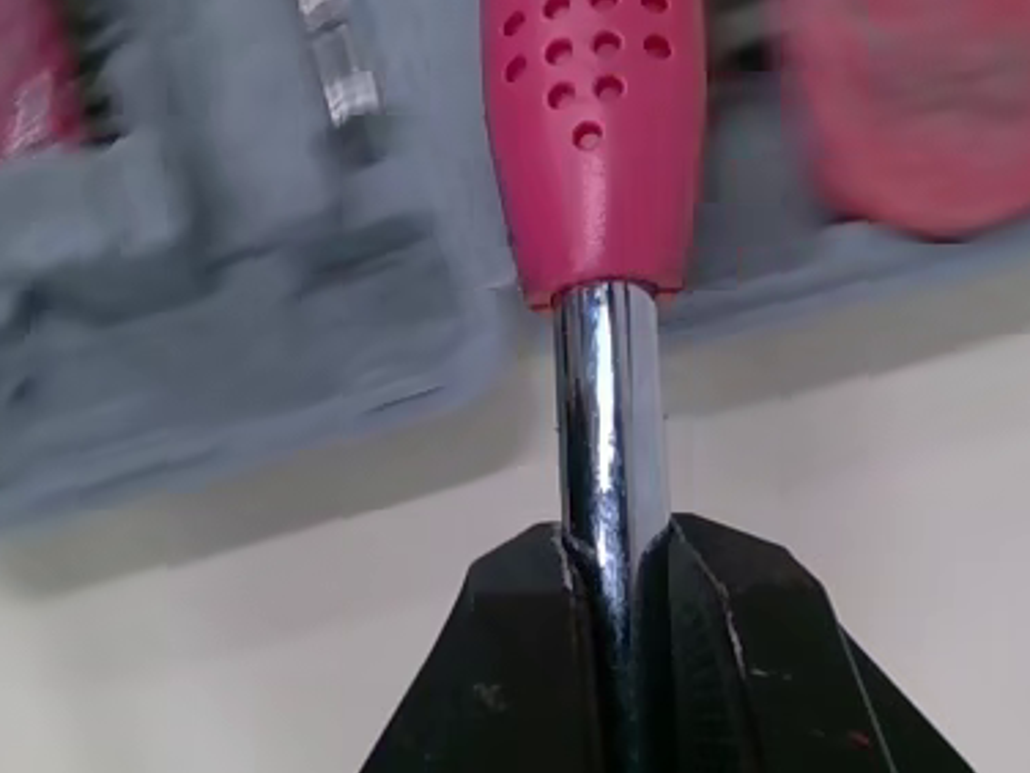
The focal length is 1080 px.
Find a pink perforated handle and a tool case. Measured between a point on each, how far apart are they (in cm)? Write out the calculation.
Pink perforated handle: at (593, 34), depth ≈ 10.1 cm
Tool case: at (193, 294), depth ≈ 19.6 cm
Gap across the image ≈ 6.8 cm
Depth gap = 19.6 - 10.1 = 9.5 cm
Straight-line distance = √(gap across the image² + depth gap²) = √(6.8² + 9.5²) = 11.7 cm
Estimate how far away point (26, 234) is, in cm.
19.1
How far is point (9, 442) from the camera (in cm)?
19.6
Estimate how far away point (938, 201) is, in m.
0.191
